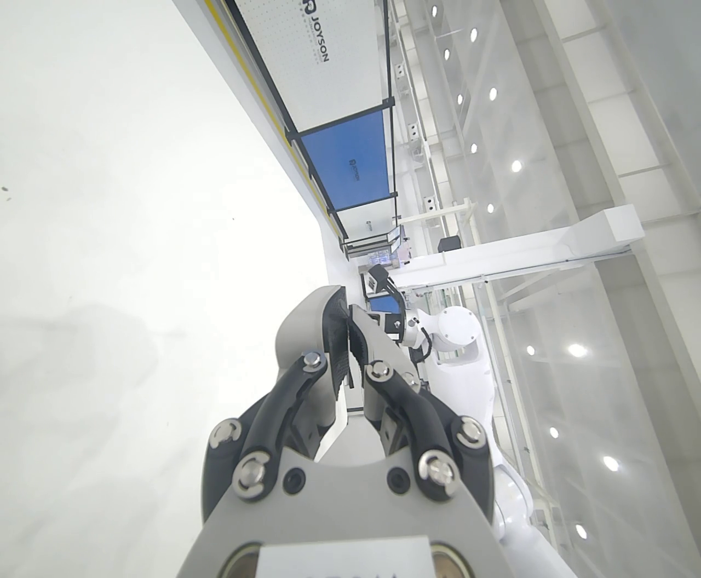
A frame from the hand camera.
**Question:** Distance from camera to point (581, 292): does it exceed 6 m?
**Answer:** Nope.

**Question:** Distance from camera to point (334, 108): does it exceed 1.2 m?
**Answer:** Yep.

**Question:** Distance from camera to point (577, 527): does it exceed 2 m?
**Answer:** Yep.

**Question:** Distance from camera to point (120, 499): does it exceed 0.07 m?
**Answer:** Yep.

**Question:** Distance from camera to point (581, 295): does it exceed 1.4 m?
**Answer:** Yep.

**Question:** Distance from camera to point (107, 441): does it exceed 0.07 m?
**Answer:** Yep.

